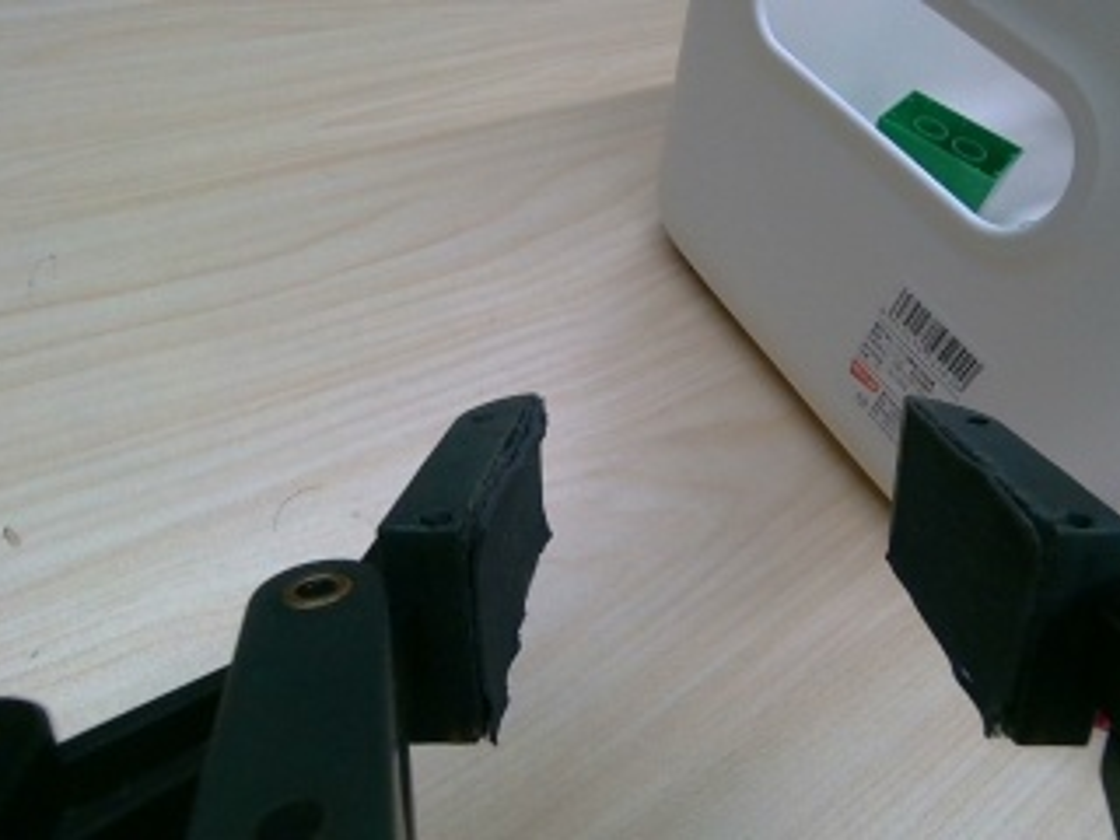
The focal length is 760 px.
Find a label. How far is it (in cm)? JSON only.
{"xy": [911, 358], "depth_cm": 16.7}
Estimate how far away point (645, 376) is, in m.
0.219
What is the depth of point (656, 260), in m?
0.249
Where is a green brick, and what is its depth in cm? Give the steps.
Location: (964, 155)
Opposite edges: (897, 103), (997, 180)
Size in pixels = √((997 − 897)² + (180 − 103)²) = 126 px
Actual size ≈ 4.8 cm
Depth = focal length × actual size / size in pixels = 760 × 4.8 / 126 = 29.0 cm
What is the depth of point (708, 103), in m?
0.196
